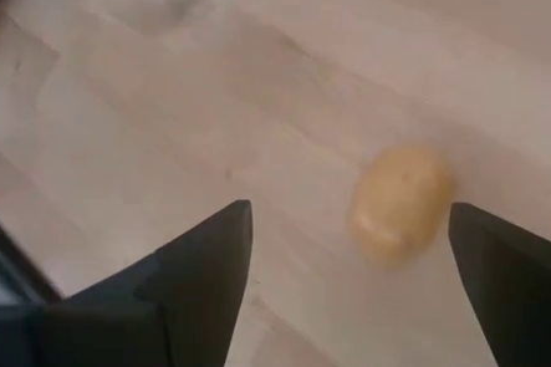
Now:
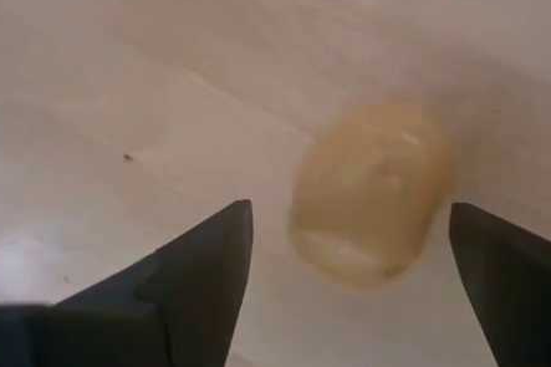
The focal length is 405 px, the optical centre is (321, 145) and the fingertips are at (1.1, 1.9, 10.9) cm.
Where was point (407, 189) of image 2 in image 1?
[419, 201]
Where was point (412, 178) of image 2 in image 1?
[422, 194]
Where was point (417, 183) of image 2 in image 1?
[426, 198]
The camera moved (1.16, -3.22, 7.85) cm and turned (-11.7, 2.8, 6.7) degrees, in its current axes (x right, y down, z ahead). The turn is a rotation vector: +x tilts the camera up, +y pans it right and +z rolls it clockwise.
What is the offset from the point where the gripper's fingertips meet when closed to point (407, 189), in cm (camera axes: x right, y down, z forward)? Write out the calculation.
Same point in image 1: (419, 201)
Lens distortion: small
With the camera's turn undone = (419, 201) rotated by (11.7, -2.8, -6.7) degrees = (399, 107)
Disparity in y = 107 − 189 = -82 px
Pixels from centre = 107 − 145 = -38 px
Depth = (focal length × move down − pixels from centre × move ahead) ÷ disparity = (405 × (-3.22) − (-38) × 7.85) ÷ (-82) = (-1304.1 − (-298.3)) ÷ (-82) = -1005.8 ÷ (-82) = 12.3 cm
Right of the camera = (x − centre x) × depth ÷ focal length = (407 − 321) × 12.3 ÷ 405 = 2.6 cm
Down from the camera = (y − centre y) × depth ÷ focal length = (189 − 145) × 12.3 ÷ 405 = 1.3 cm
Offset = (right, down, depth) − fingertips = (2.6, 1.3, 12.3) − (1.1, 1.9, 10.9) = (1.5, -0.6, 1.4) cm
Between the fingers? maybe
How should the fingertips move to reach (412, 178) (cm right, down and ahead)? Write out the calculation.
Same point in image 1: (422, 194)
Lens distortion: small
With the camera's turn undone = (422, 194) rotated by (11.7, -2.8, -6.7) degrees = (401, 100)
Disparity in y = 100 − 178 = -78 px
Pixels from centre = 100 − 145 = -45 px
Depth = (focal length × move down − pixels from centre × move ahead) ÷ disparity = (405 × (-3.22) − (-45) × 7.85) ÷ (-78) = (-1304.1 − (-353.25)) ÷ (-78) = -950.85 ÷ (-78) = 12.2 cm
Right of the camera = (x − centre x) × depth ÷ focal length = (412 − 321) × 12.2 ÷ 405 = 2.7 cm
Down from the camera = (y − centre y) × depth ÷ focal length = (178 − 145) × 12.2 ÷ 405 = 1.0 cm
Offset = (right, down, depth) − fingertips = (2.7, 1.0, 12.2) − (1.1, 1.9, 10.9) = (1.6, -0.9, 1.3) cm
Between the fingers? maybe
